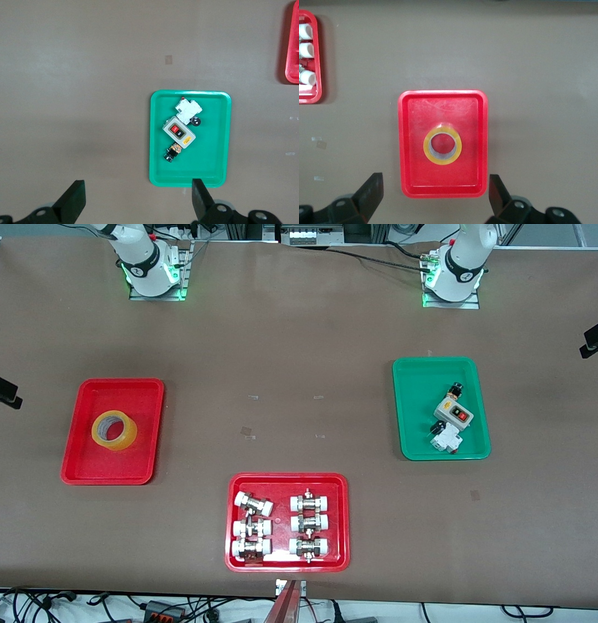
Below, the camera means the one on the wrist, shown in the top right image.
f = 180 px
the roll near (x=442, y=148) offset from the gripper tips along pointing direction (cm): 40.2
